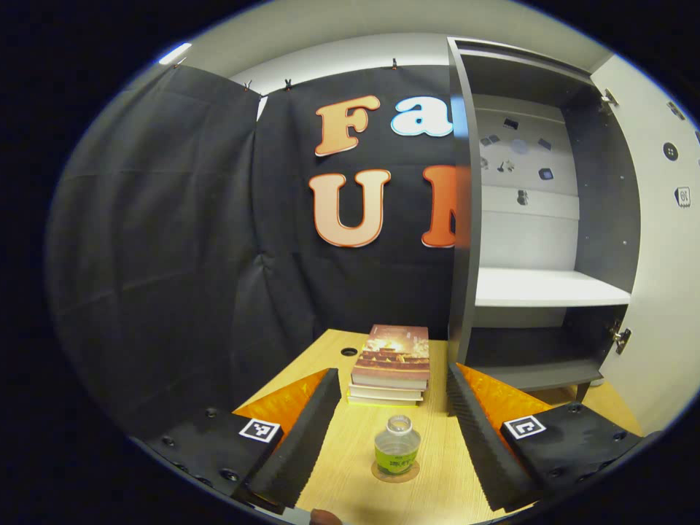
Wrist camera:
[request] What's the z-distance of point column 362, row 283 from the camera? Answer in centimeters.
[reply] About 87.8 cm
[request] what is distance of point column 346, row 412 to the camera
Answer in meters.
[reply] About 0.459 m
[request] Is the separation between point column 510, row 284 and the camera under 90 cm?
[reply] Yep
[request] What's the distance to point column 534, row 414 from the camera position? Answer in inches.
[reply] About 2.1 in
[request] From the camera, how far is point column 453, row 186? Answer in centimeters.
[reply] About 66.2 cm
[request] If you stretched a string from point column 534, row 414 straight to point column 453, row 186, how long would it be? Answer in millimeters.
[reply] About 750 mm
